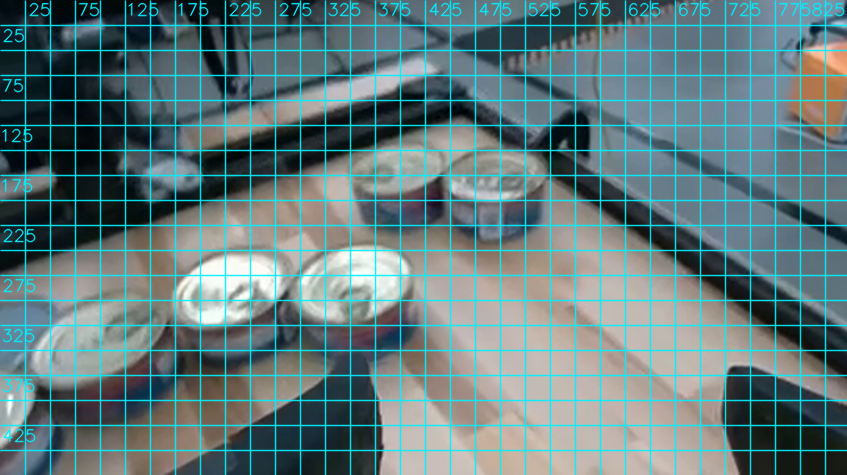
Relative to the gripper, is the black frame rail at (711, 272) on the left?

No.

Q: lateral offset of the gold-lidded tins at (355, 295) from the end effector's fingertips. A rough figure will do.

11 cm left.

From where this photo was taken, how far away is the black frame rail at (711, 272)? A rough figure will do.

About 49 cm.

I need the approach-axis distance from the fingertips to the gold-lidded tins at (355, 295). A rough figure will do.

About 31 cm.

